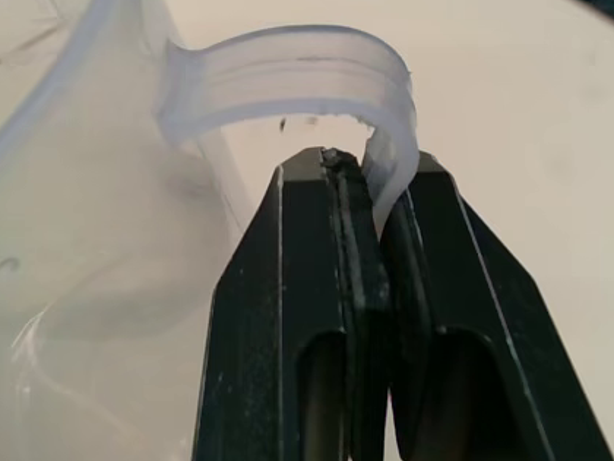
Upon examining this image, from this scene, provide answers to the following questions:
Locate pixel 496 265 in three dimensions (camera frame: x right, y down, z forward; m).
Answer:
(0.021, 0.004, 0.065)

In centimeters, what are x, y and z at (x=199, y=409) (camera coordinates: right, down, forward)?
(-1.1, 1.7, 5.8)

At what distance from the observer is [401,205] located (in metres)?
0.070

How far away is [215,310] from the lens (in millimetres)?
62

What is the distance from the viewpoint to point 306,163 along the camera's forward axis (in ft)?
0.249

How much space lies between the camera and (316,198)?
0.070 m

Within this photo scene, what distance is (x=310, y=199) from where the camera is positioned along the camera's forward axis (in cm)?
7.0

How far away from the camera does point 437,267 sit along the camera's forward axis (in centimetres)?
6.3

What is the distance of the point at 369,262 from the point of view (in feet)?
0.215

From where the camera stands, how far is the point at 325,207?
6.9 cm

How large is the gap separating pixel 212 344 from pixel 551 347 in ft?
0.115

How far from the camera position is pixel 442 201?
70 millimetres

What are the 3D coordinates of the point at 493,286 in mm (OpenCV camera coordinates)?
(20, 6, 63)
